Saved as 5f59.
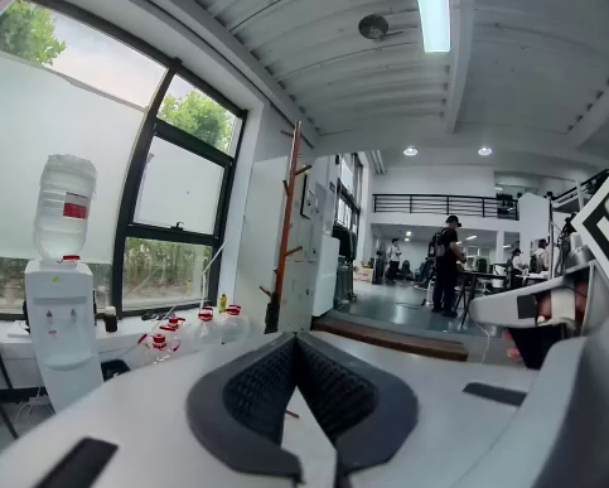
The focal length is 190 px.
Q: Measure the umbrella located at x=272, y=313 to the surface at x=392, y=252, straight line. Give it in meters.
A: 6.27 m
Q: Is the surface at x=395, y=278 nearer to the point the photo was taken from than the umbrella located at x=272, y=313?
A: no
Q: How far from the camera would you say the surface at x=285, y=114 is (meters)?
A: 2.08 m
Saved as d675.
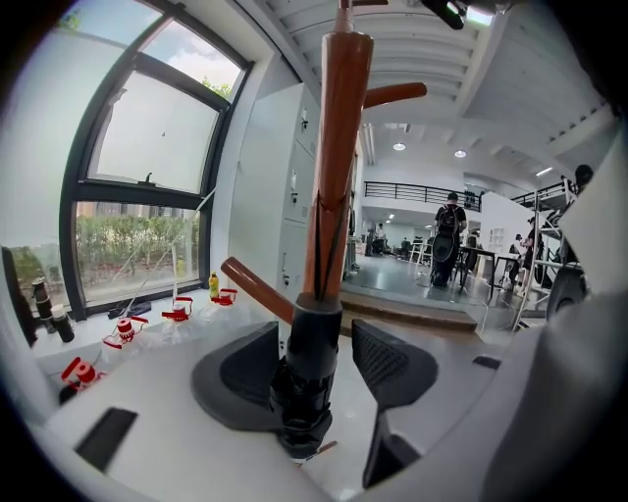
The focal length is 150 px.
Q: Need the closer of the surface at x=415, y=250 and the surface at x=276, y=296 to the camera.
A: the surface at x=276, y=296
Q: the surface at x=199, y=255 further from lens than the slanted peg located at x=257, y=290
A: yes
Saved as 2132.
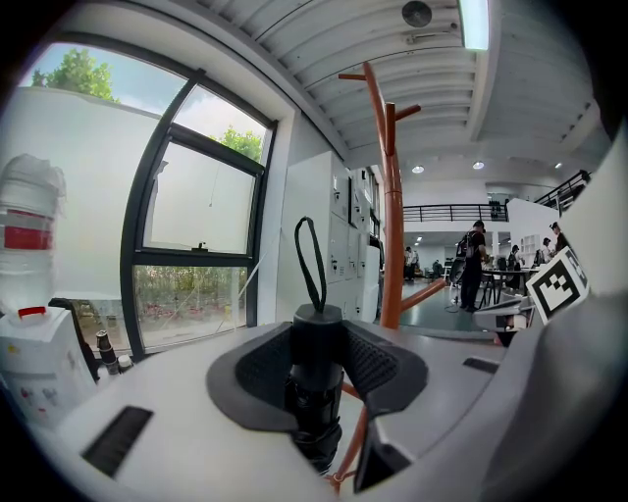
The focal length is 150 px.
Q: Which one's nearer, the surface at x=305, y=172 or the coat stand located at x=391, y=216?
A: the coat stand located at x=391, y=216
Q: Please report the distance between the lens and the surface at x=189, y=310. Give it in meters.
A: 0.83 m
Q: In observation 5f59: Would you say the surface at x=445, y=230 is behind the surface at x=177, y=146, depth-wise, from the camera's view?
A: yes
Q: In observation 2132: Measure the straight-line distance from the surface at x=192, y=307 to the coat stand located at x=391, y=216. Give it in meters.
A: 1.28 m
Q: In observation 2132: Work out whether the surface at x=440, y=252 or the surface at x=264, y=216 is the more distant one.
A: the surface at x=440, y=252
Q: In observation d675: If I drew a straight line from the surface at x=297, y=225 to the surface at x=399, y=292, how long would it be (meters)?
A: 1.64 m
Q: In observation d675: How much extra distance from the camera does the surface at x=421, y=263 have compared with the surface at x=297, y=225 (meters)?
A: 3.76 m
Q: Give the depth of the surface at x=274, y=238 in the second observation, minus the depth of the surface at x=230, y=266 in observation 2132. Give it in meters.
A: -0.35 m
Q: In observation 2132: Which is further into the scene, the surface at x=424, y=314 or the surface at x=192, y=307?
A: the surface at x=424, y=314
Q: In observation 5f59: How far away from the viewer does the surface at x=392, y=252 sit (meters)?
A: 6.23 m
